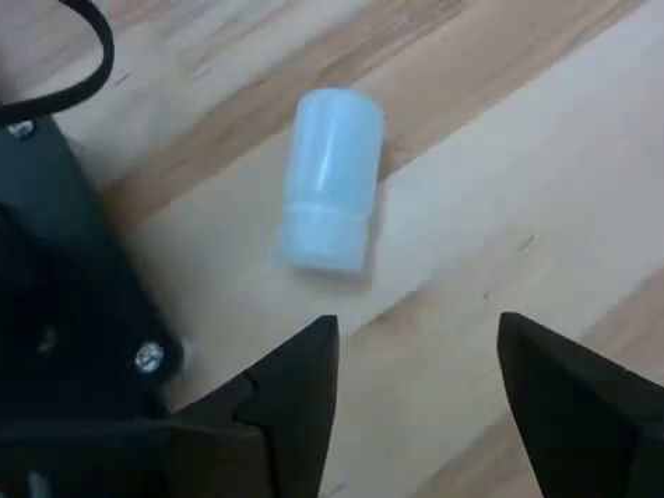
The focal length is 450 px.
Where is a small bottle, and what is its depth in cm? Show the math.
Pixel: (338, 123)
Endpoints: (319, 268), (343, 90)
Size in pixels = sqrt((343 - 319)^2 + (268 - 90)^2) = 180 px
Actual size ≈ 6.7 cm
Distance from the camera = focal length * actual size / size in pixels = 450 * 6.7 / 180 = 16.8 cm
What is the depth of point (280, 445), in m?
0.063
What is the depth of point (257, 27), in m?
0.207
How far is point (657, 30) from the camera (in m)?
0.192
